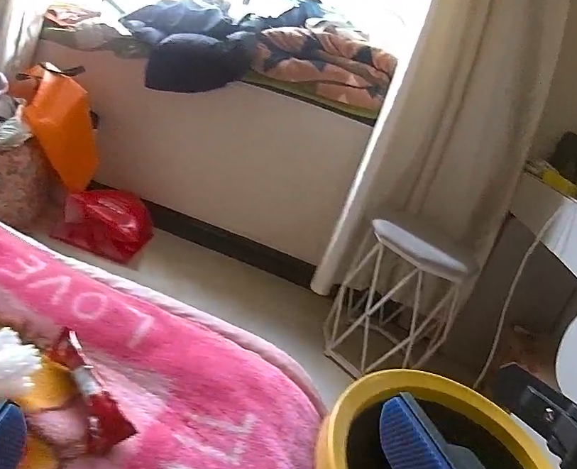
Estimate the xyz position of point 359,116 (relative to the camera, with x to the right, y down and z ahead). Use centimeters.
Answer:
(24.4, -38.9, 140.6)

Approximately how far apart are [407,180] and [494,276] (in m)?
0.453

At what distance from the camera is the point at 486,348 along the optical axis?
4.768ft

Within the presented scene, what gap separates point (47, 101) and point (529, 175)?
1555 mm

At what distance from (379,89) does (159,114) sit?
0.781 metres

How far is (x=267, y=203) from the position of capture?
156.7cm

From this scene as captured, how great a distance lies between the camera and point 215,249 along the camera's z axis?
166.2 centimetres

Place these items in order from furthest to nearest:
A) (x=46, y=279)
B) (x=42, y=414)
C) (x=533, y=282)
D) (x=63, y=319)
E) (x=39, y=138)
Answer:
(x=533, y=282)
(x=39, y=138)
(x=46, y=279)
(x=63, y=319)
(x=42, y=414)

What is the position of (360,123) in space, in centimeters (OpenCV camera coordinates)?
(24.6, -36.6, 141.2)

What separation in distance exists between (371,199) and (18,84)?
49.51 inches

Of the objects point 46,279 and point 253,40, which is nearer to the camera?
point 46,279

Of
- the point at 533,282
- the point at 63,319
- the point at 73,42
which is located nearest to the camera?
the point at 63,319

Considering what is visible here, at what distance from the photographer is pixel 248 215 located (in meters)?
1.598

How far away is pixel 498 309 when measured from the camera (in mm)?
1410

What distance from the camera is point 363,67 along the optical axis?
136.7cm

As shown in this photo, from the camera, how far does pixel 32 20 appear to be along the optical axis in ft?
4.659

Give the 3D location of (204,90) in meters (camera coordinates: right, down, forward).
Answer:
(-0.270, -0.502, 1.436)

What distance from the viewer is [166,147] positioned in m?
1.554

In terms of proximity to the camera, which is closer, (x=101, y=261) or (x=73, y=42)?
(x=101, y=261)

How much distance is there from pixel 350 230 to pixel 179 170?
27.30 inches

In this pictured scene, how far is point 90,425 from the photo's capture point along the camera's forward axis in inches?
9.30

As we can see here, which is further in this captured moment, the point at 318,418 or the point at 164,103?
the point at 164,103

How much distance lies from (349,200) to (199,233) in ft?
2.141
